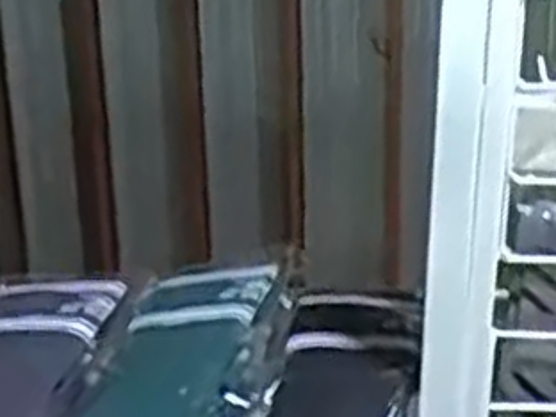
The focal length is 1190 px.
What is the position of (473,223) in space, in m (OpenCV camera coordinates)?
(0.112, 0.008, 0.675)

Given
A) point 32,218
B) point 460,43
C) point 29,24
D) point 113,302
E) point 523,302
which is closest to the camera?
point 460,43

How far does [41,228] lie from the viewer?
6.541 ft

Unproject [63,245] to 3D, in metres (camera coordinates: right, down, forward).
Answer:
(-0.350, 0.061, 2.010)

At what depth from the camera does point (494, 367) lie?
0.711m

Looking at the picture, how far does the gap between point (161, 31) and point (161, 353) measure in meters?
1.011

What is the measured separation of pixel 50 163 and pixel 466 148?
134.8 cm

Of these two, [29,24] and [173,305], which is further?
[29,24]

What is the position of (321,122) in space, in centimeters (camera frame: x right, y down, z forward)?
(6.8, -13.2, 183.5)

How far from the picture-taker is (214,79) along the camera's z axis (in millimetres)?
1791

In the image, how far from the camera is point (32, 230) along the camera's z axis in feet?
6.488

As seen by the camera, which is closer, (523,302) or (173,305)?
(523,302)

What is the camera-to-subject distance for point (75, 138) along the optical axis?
6.222 ft

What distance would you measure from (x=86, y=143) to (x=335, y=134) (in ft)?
1.265

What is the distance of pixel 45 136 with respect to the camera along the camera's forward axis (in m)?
1.904

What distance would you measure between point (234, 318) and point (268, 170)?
1126 millimetres

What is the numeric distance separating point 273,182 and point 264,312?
1.103 m

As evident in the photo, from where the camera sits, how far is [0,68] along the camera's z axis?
5.817 feet

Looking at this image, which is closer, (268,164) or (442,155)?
(442,155)

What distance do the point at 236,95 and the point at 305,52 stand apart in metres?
0.133

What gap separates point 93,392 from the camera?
770 millimetres

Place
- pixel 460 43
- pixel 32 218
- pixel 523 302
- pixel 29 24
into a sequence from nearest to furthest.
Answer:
1. pixel 460 43
2. pixel 523 302
3. pixel 29 24
4. pixel 32 218

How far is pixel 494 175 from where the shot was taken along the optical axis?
0.663 meters
